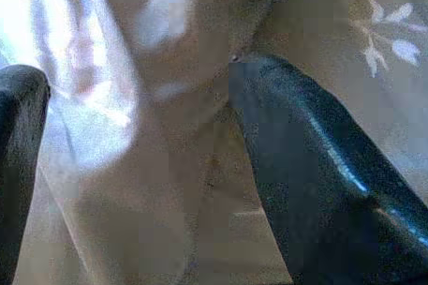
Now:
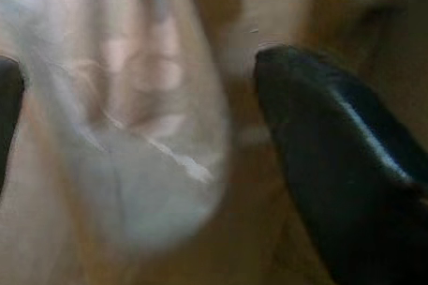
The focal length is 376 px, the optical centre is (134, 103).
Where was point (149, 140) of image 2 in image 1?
[87, 103]
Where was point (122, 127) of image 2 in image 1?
[67, 96]
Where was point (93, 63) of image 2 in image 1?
[40, 52]
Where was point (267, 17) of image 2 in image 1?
[165, 2]
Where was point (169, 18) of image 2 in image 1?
[93, 12]
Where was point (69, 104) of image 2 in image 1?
hidden
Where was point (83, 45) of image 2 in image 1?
[32, 40]
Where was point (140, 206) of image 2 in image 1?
[83, 146]
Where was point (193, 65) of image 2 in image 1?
[112, 45]
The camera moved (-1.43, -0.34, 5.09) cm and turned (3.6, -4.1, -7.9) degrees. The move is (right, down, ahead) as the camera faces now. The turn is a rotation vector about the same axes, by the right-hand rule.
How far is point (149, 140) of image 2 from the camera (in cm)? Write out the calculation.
In image 1: (87, 103)
Lens distortion: small
Without the rotation = (87, 103) rotated by (-3.6, 4.1, 7.9) degrees = (113, 122)
Shift in x = 113 − 149 = -36 px
Pixels from centre = 113 − 134 = -21 px
Depth = (focal length × move right − pixels from centre × move ahead) ÷ shift = (376 × (-1.43) − (-21) × 5.09) ÷ (-36) = (-537.68 − (-106.89)) ÷ (-36) = -430.79 ÷ (-36) = 12.0 cm
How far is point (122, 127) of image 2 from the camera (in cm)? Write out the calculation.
In image 1: (67, 96)
Lens distortion: small
Without the rotation = (67, 96) rotated by (-3.6, 4.1, 7.9) degrees = (94, 112)
Shift in x = 94 − 122 = -28 px
Pixels from centre = 94 − 134 = -40 px
Depth = (focal length × move right − pixels from centre × move ahead) ÷ shift = (376 × (-1.43) − (-40) × 5.09) ÷ (-28) = (-537.68 − (-203.6)) ÷ (-28) = -334.08 ÷ (-28) = 11.9 cm
